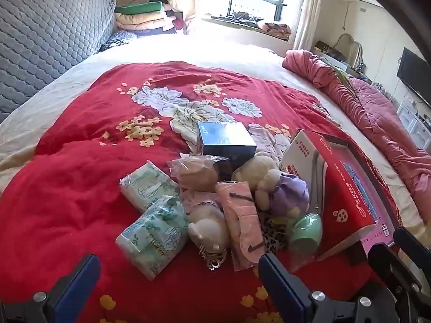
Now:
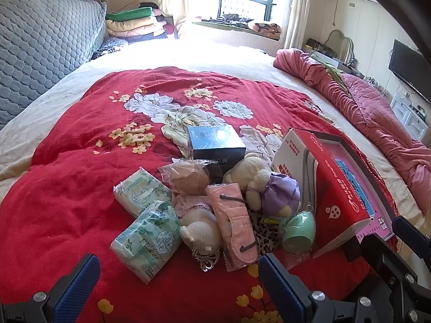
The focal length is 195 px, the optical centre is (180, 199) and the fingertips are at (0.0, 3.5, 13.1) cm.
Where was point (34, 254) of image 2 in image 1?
[35, 247]
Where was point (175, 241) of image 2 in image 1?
[182, 238]
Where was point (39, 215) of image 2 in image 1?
[41, 206]
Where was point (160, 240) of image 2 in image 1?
[167, 236]
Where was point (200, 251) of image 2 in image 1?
[208, 249]
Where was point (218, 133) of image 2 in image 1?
[228, 129]
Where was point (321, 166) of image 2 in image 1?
[330, 169]
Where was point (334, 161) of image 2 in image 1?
[342, 165]
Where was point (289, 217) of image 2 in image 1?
[297, 219]
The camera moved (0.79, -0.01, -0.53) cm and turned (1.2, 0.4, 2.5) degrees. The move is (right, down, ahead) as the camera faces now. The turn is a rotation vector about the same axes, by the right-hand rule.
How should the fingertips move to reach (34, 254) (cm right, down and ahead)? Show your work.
In image 1: (35, 247)
Lens distortion: too large to triangulate
Depth ≈ 18.9 cm
Right of the camera ≈ -18.6 cm
Down from the camera ≈ 7.1 cm
Offset = (right, down, depth) - fingertips = (-18.6, 7.1, 18.9) - (0.0, 3.5, 13.1) = (-18.6, 3.6, 5.8) cm
Between the fingers? no
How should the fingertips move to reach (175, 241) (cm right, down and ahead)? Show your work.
In image 1: (182, 238)
Lens distortion: small
With the camera's turn undone = (182, 238) rotated by (-1.2, -0.4, -2.5) degrees = (182, 242)
Disparity in x = 182 - 175 = 7 px, too small to triangulate
Depth ≈ 20.0 cm
Right of the camera = (x - centre x) × depth / focal length = (175 - 180) × 20.0 / 195 = -0.5 cm
Down from the camera = (y - centre y) × depth / focal length = (241 - 199) × 20.0 / 195 = 4.3 cm
Offset = (right, down, depth) - fingertips = (-0.5, 4.3, 20.0) - (0.0, 3.5, 13.1) = (-0.5, 0.8, 6.9) cm
Between the fingers? no
